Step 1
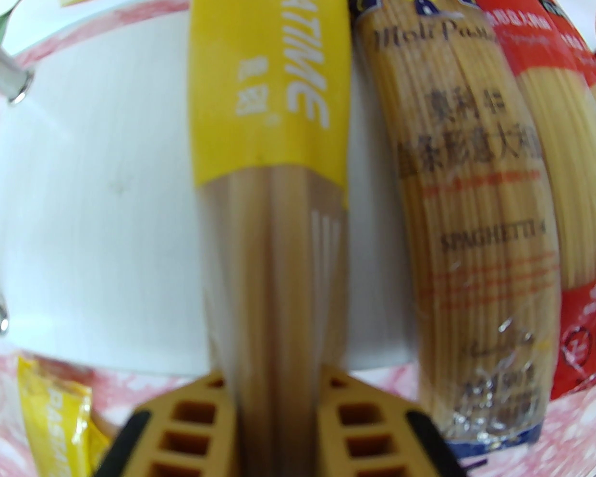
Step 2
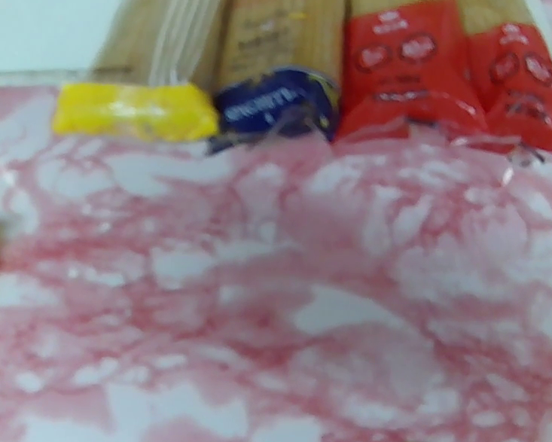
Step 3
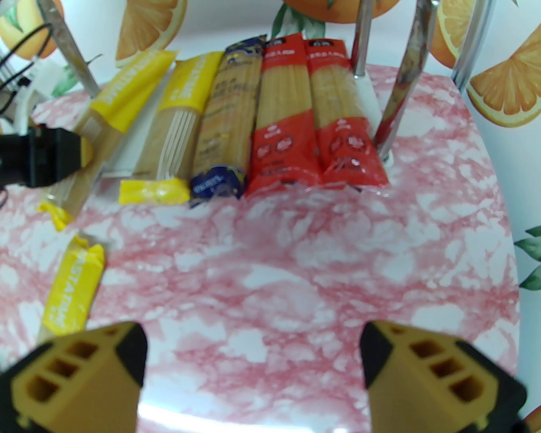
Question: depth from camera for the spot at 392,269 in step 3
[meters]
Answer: 0.310 metres

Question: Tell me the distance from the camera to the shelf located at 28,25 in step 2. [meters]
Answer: 0.308 metres

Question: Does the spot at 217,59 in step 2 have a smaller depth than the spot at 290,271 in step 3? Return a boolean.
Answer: true

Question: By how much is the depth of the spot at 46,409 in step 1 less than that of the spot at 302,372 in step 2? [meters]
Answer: 0.128 metres

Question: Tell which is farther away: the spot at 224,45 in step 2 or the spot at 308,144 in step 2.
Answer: the spot at 308,144 in step 2

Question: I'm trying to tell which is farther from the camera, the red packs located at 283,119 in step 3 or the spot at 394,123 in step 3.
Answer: the red packs located at 283,119 in step 3

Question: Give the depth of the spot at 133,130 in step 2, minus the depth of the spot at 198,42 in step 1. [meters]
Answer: 0.153 metres

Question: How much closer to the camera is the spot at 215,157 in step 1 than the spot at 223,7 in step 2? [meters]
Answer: 0.186 metres

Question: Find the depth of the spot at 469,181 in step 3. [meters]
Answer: 0.346 metres

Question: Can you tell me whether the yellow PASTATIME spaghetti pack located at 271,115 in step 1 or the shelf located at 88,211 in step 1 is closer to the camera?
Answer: the yellow PASTATIME spaghetti pack

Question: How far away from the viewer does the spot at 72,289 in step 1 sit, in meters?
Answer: 0.127 metres

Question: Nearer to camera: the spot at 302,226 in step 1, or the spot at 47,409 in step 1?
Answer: the spot at 302,226 in step 1

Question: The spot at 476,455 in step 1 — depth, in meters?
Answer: 0.095 metres

